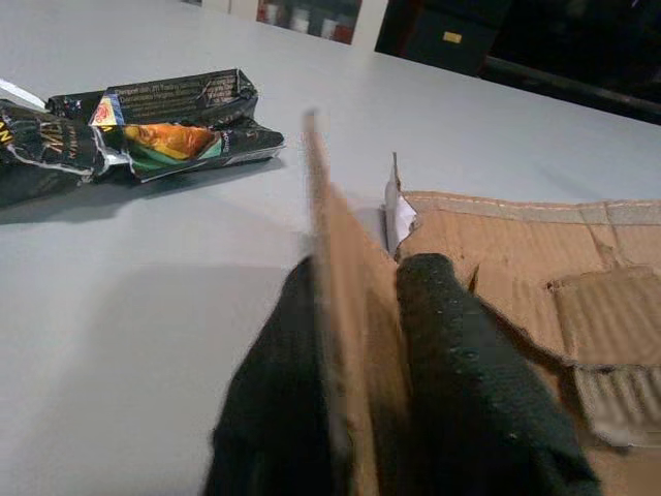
the spot at pixel <108, 197> distance from the spot at pixel <86, 239> (mm): 24
far object the spot at pixel <19, 173> vs the spot at pixel <238, 93>: spot at pixel <238, 93>
the spot at pixel <640, 282> depth from viewpoint (mm): 158
